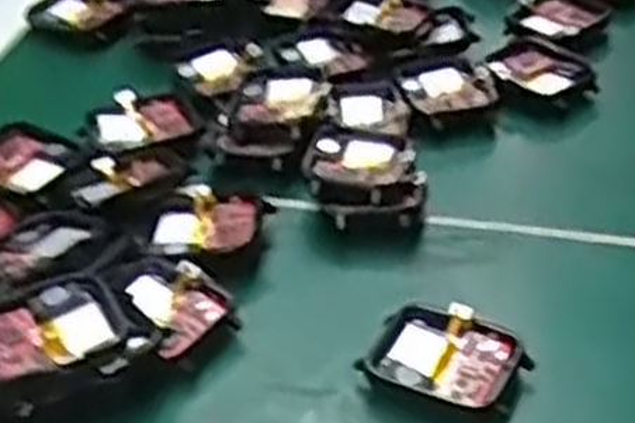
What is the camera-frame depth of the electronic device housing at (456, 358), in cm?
33.4
